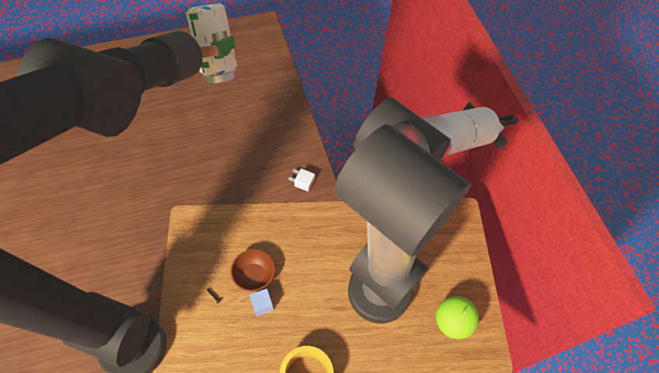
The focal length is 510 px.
which of the block at x=261, y=302 and the jar at x=208, y=31 does the camera see from farther away
Tell me briefly. Answer: The block, by depth.
How far does the charger at x=303, y=179 lie from the point of view of this shot? A rough figure will do. Tell me briefly. Answer: It's roughly 111 cm from the lens.
In this image, is the spot at x=443, y=318 over 60 cm away from the camera? Reply YES or NO. Answer: YES
How far do you reckon the jar at x=208, y=31 is from the spot at x=84, y=92? A rough figure will do. Tell me briefly. Answer: I'd say 31 cm.
In terms of depth, which comes first from the camera: the spot at x=84, y=92 or the spot at x=403, y=303? Tell me briefly. Answer: The spot at x=84, y=92 is in front.
